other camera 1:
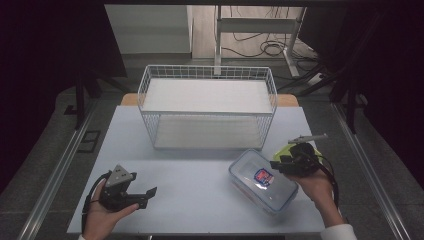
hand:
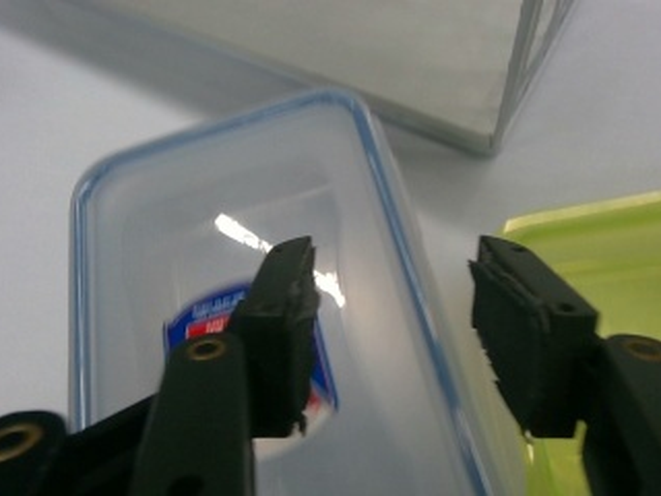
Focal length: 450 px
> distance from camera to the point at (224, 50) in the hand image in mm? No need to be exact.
From the lens, the point at (224, 50) in the hand image is about 292 millimetres away.
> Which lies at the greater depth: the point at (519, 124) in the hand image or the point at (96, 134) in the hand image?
When the point at (519, 124) in the hand image and the point at (96, 134) in the hand image are compared by camera distance, the farther is the point at (96, 134) in the hand image.
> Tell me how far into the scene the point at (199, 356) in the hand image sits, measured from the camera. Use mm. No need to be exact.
The distance between the lens and the point at (199, 356) in the hand image is 70 millimetres.
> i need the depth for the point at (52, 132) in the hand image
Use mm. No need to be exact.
Measured from the camera, the point at (52, 132) in the hand image is 299 millimetres away.
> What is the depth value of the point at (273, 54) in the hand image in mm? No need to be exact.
From where the picture was taken, the point at (273, 54) in the hand image is about 271 millimetres away.
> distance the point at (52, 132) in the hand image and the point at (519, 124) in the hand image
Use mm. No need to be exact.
Straight-line distance, the point at (52, 132) in the hand image to the point at (519, 124) in the hand image: 287 millimetres.
